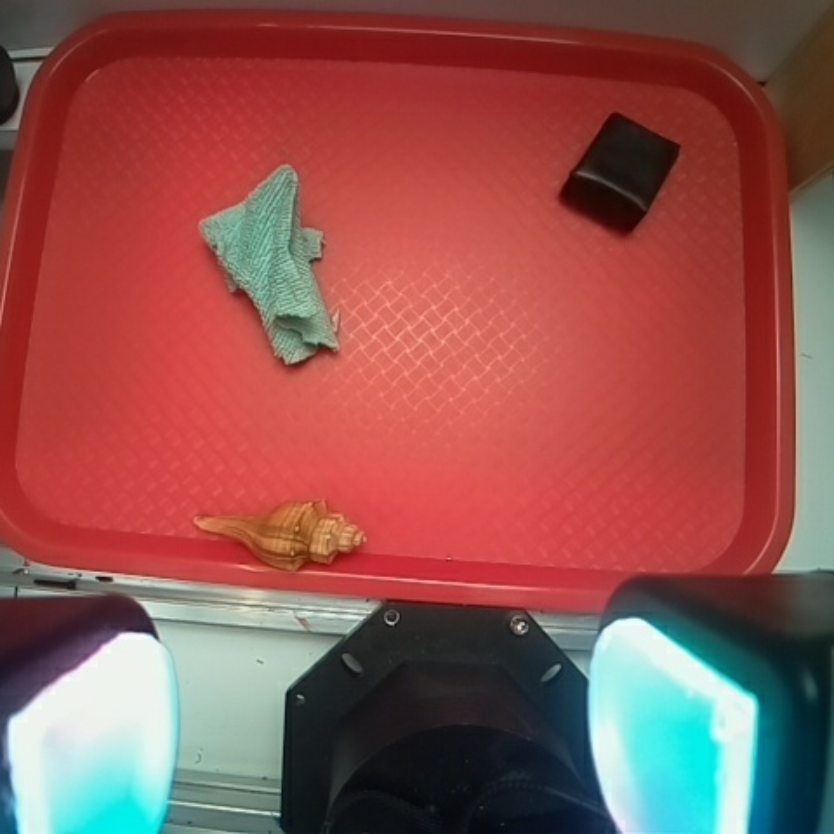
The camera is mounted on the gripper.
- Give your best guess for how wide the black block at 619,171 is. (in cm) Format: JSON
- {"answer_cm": 4.2}
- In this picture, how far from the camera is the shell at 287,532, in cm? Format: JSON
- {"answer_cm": 27.3}
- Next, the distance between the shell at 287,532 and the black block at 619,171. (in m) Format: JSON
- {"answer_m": 0.246}
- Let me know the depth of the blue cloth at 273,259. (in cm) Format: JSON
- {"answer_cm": 27.5}
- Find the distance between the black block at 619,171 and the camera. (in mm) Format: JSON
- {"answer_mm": 284}
